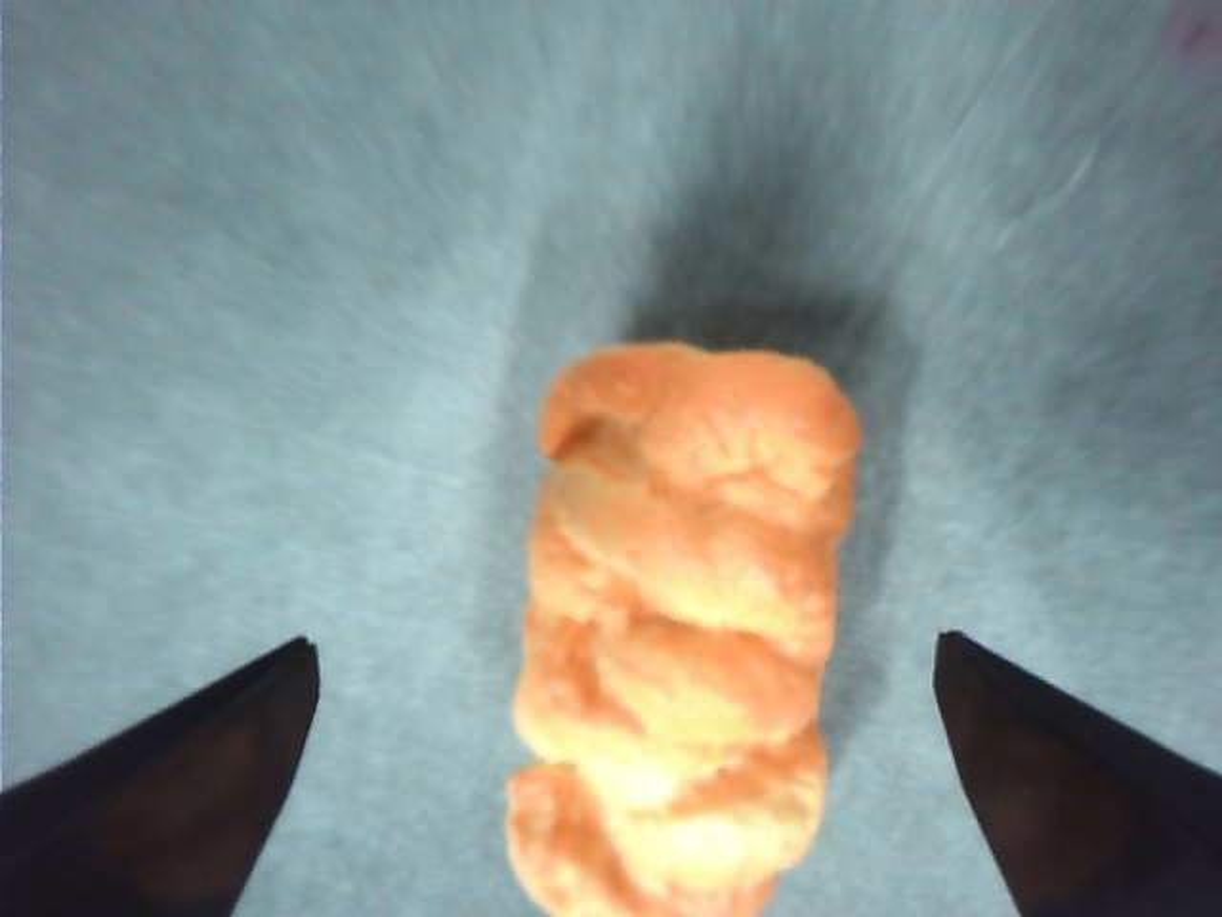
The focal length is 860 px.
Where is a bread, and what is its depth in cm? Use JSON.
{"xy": [694, 516], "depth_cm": 13.8}
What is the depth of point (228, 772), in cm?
9.9
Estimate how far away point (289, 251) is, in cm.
18.1
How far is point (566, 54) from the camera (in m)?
0.16
